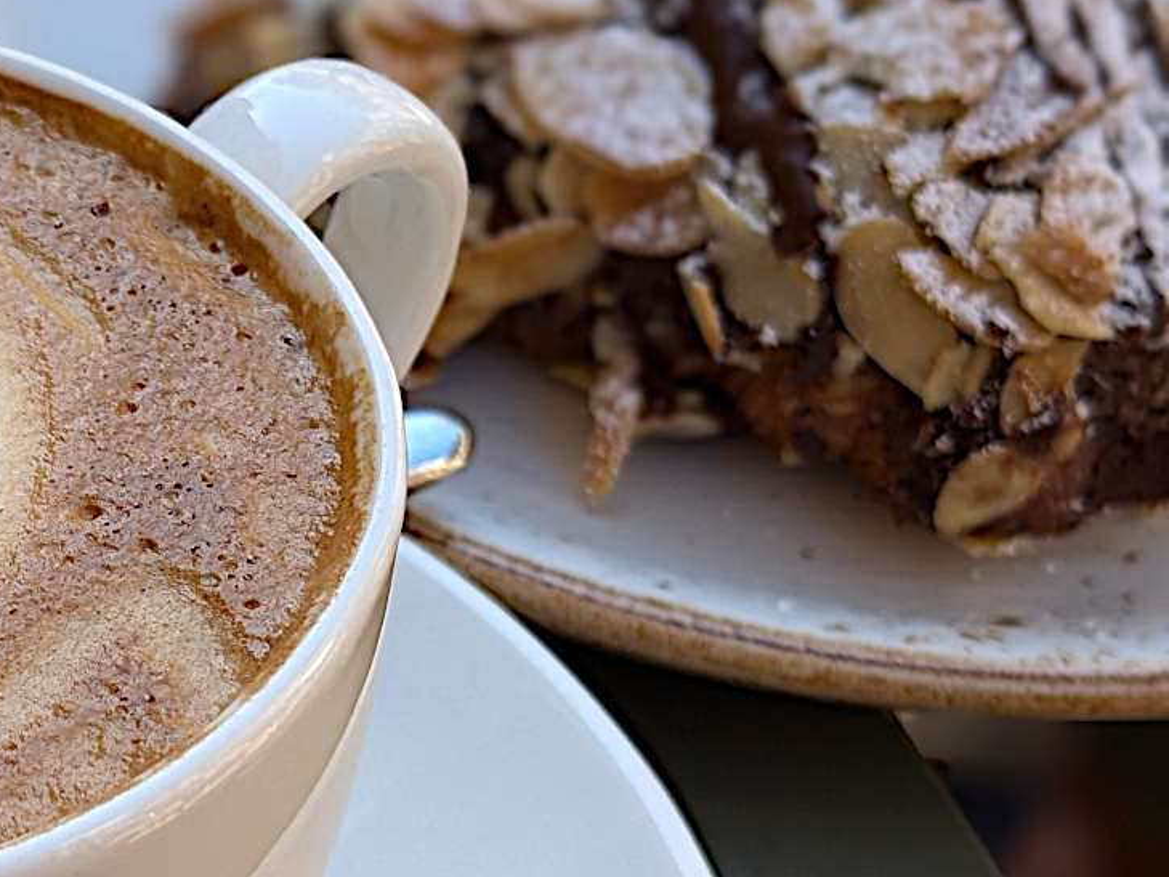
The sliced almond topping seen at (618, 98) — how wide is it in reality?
1.3 centimeters

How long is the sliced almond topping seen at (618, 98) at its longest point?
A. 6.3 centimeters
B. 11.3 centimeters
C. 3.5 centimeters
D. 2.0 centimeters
D

